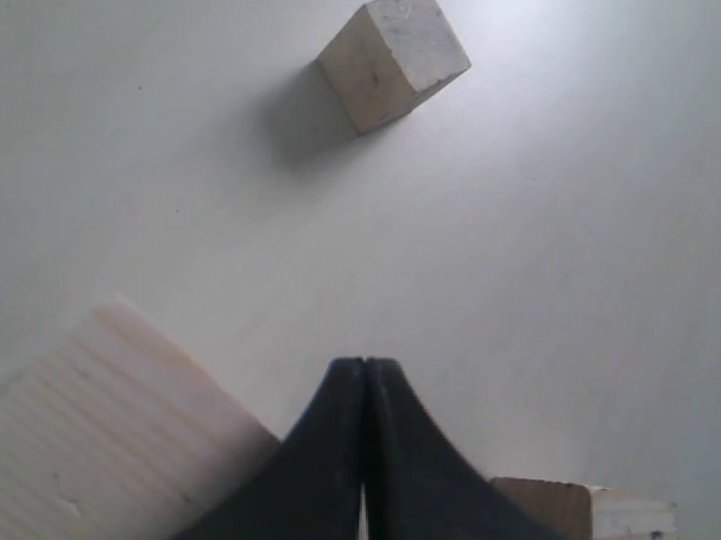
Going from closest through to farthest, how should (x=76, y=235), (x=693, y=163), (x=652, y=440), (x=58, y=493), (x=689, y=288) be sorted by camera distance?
(x=58, y=493) < (x=76, y=235) < (x=652, y=440) < (x=689, y=288) < (x=693, y=163)

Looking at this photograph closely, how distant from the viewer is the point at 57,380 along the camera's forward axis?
0.09m

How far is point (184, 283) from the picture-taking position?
19.5cm

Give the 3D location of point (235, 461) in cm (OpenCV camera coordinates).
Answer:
(-2.2, 3.3, 10.3)

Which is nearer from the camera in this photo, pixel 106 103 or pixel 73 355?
pixel 73 355

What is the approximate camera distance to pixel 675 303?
0.35 m

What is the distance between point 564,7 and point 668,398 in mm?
237

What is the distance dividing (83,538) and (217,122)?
15.6cm

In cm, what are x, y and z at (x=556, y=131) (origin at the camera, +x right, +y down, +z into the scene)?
(10.9, -7.7, 32.4)

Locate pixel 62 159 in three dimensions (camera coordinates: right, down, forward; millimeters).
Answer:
(-93, -34, 183)

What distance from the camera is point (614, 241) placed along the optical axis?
32.8 cm

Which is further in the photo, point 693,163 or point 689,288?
point 693,163

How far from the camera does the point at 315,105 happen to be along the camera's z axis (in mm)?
239

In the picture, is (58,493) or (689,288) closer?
(58,493)

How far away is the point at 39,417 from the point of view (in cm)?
9.2

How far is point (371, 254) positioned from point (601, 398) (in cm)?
14.4

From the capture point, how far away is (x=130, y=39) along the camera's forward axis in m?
0.20

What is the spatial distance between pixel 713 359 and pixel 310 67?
291 millimetres

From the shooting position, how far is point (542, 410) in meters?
0.27

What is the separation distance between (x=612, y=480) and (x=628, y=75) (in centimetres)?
25.2

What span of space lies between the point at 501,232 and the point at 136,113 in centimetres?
17.0

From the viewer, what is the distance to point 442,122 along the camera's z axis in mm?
277

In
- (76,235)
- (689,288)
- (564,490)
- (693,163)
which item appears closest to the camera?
(76,235)
